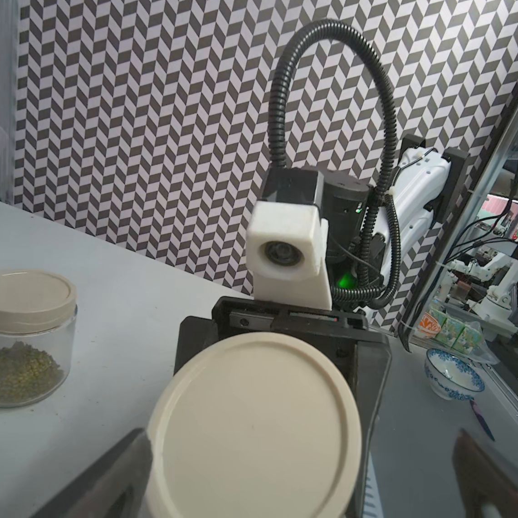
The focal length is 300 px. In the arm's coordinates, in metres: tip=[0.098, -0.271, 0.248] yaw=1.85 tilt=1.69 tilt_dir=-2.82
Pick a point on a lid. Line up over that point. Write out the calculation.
Lid: at (254, 430)
Spot straight below the gripper: (259, 489)
Offset right in the picture: about -0.004 m
Offset up in the picture: about 0.018 m
Picture right, in the arm's axes = (cos(yaw), sin(yaw)) = (cos(1.85), sin(1.85)) = (-0.276, 0.961)
Picture up, in the arm's axes = (-sin(yaw), cos(yaw)) = (-0.961, -0.276)
Move = offset right * picture right + offset up * picture up = -0.004 * (-0.276, 0.961) + 0.018 * (-0.961, -0.276) = (-0.016, -0.009) m
New position = tip + move = (0.098, -0.271) + (-0.016, -0.009) = (0.082, -0.280) m
Distance to move = sqrt((-0.016)^2 + (-0.009)^2) = 0.018 m
Lined up already (within 0.02 m)? 0.018 < 0.02, so yes
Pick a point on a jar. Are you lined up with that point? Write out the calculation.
Jar: at (21, 310)
Spot straight below the gripper: (259, 489)
Offset right in the picture: about -0.205 m
Offset up in the picture: about 0.169 m
Picture right, in the arm's axes = (cos(yaw), sin(yaw)) = (cos(1.85), sin(1.85)) = (-0.276, 0.961)
Picture up, in the arm's axes = (-sin(yaw), cos(yaw)) = (-0.961, -0.276)
Move = offset right * picture right + offset up * picture up = -0.205 * (-0.276, 0.961) + 0.169 * (-0.961, -0.276) = (-0.106, -0.244) m
New position = tip + move = (0.098, -0.271) + (-0.106, -0.244) = (-0.008, -0.515) m
Distance to move = sqrt((-0.106)^2 + (-0.244)^2) = 0.266 m
Lined up (within 0.02 m)? 0.266 >= 0.02, so no
